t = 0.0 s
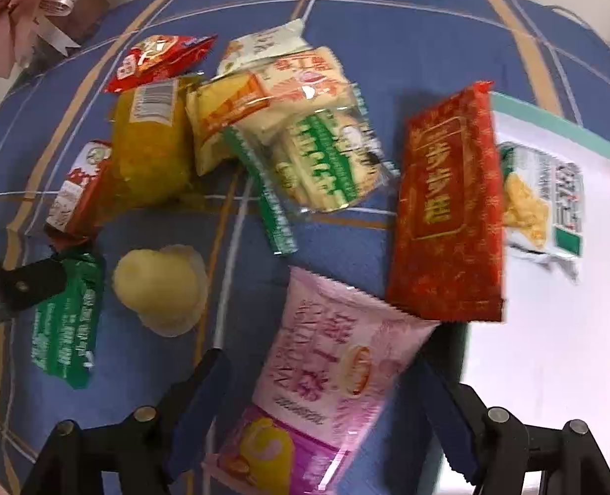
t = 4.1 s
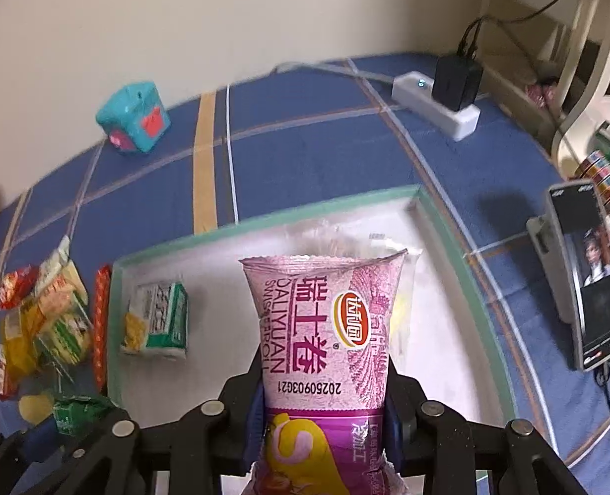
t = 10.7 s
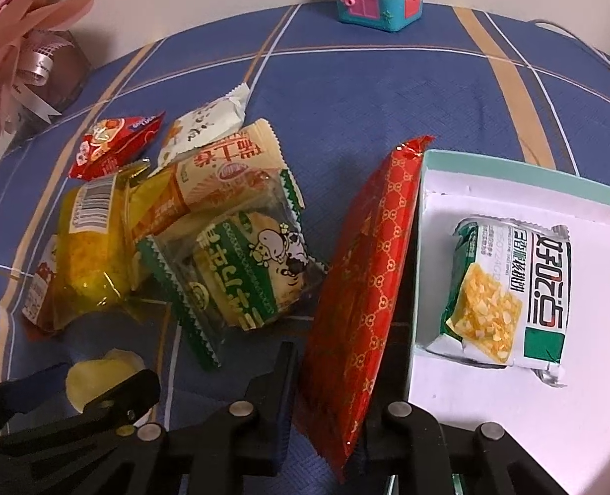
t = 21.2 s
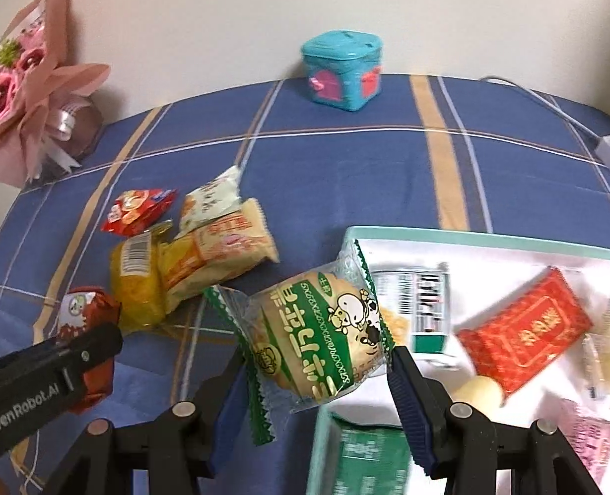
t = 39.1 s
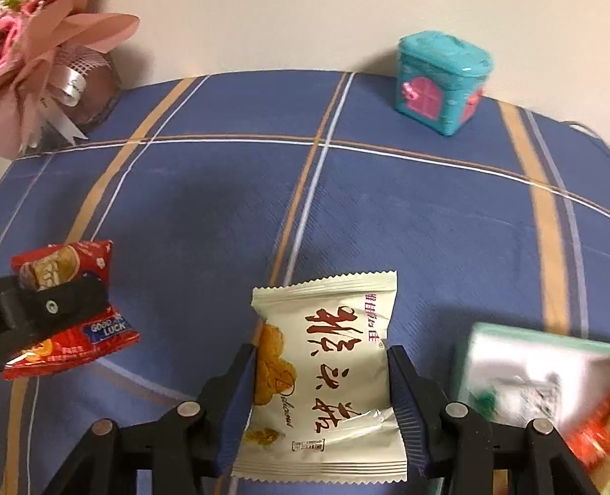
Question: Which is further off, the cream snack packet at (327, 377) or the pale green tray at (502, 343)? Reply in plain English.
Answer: Between the pale green tray at (502, 343) and the cream snack packet at (327, 377), the one that lies farther from the camera is the pale green tray.

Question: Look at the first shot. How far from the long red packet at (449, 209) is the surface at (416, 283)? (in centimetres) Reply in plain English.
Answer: Measured in 3D, the distance from the surface at (416, 283) to the long red packet at (449, 209) is 3.4 cm.

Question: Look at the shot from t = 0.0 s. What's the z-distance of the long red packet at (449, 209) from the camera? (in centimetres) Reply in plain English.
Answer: Looking through the camera, the long red packet at (449, 209) is about 11.4 cm away.

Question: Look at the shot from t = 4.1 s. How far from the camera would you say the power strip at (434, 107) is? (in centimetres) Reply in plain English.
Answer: From where the picture was taken, the power strip at (434, 107) is about 31.5 cm away.

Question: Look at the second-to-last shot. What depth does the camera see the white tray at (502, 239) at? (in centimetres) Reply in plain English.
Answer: The distance between the camera and the white tray at (502, 239) comes out to 19.3 cm.

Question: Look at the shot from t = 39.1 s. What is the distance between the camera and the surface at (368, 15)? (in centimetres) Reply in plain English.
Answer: The distance between the lens and the surface at (368, 15) is 27.2 cm.

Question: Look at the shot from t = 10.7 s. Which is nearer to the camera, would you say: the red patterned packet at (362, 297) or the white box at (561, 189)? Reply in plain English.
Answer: Of the two, the red patterned packet at (362, 297) and the white box at (561, 189), the one nearest the camera is the red patterned packet.

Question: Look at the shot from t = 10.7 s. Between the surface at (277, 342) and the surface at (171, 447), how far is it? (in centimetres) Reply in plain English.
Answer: Taking depth into account, the surface at (171, 447) and the surface at (277, 342) are 7.6 cm apart.

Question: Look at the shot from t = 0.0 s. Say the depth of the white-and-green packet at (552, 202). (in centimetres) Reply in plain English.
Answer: In camera coordinates, the white-and-green packet at (552, 202) has a depth of 11.3 cm.

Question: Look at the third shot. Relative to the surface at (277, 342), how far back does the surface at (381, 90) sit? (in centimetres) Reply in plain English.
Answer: The surface at (381, 90) is more remote from the camera than the surface at (277, 342) by 5.6 cm.

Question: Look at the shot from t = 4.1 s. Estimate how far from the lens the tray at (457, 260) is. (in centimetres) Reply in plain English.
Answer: The camera sees the tray at (457, 260) at a depth of 21.4 cm.

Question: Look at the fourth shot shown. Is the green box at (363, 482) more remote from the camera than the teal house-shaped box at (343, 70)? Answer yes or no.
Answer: No

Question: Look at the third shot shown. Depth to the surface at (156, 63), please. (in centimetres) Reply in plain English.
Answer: The distance between the camera and the surface at (156, 63) comes out to 29.7 cm.

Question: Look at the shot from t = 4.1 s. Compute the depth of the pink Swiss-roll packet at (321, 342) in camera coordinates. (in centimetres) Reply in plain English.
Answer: From the lens, the pink Swiss-roll packet at (321, 342) is about 8.8 cm away.

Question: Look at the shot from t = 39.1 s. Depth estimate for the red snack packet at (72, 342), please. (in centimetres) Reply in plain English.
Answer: The red snack packet at (72, 342) is at a depth of 9.7 cm.

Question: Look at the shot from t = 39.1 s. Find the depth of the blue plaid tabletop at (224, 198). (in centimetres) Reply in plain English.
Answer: The blue plaid tabletop at (224, 198) lies at roughly 24.1 cm from the camera.

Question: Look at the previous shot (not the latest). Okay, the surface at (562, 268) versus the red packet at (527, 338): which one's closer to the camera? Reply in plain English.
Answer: The surface at (562, 268) and the red packet at (527, 338) differ in depth, and the closer of them is the red packet at (527, 338).

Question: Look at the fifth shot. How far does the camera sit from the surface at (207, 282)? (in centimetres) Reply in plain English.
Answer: The estimated depth of the surface at (207, 282) from the camera is 20.6 cm.

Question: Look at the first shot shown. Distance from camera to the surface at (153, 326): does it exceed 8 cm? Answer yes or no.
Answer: Yes

